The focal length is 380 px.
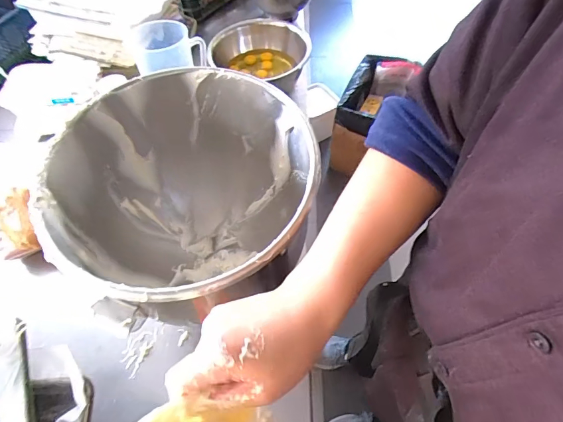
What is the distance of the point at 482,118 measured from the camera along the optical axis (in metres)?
0.279

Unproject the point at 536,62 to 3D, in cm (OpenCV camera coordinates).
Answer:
(14.1, -8.3, 20.9)

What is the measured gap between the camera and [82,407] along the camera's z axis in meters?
0.469

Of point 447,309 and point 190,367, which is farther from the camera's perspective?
point 190,367

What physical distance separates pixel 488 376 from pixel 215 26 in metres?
1.325

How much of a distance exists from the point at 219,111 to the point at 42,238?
335mm

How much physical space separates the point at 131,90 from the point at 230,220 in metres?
0.312

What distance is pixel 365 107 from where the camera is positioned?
186.7 centimetres

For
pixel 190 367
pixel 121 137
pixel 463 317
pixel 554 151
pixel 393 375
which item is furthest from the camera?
pixel 121 137

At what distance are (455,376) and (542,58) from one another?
0.655ft

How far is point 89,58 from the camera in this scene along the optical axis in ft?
3.122

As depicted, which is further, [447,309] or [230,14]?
[230,14]

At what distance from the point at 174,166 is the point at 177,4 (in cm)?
72.4

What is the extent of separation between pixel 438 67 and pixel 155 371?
628mm

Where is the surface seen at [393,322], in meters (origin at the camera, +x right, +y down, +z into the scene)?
(0.117, 0.116, 0.393)

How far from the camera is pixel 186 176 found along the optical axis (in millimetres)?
734

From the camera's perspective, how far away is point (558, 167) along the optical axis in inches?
7.47

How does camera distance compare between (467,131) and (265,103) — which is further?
(265,103)

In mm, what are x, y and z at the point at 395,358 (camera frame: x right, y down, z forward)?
(118, 153, 390)

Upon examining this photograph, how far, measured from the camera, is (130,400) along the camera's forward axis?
24.96 inches

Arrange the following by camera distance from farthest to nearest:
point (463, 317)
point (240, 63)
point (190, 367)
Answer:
point (240, 63) > point (190, 367) > point (463, 317)

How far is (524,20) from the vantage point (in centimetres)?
21.9

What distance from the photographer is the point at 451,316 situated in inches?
10.21
